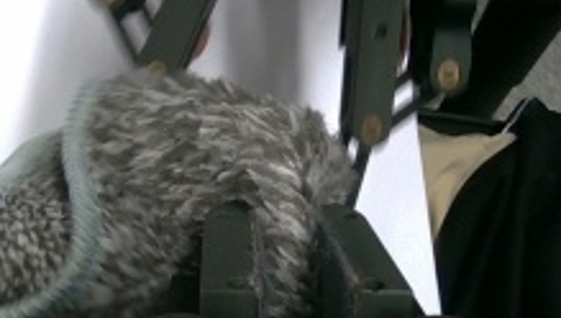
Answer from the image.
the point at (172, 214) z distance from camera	4 in
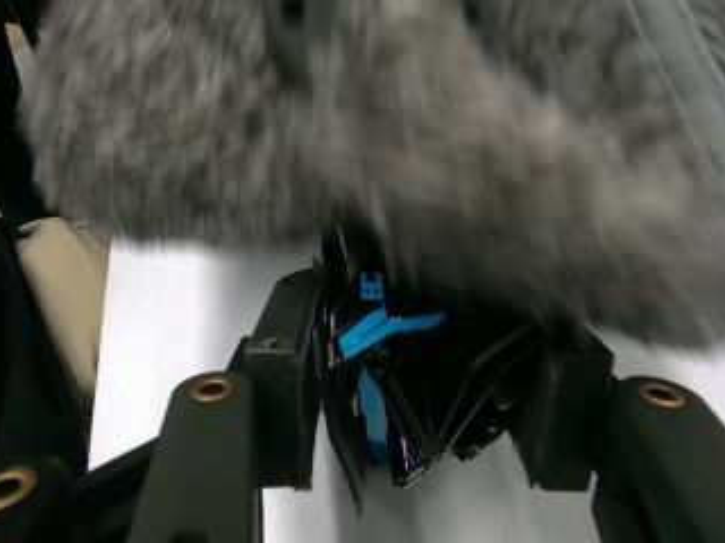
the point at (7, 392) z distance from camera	8 in
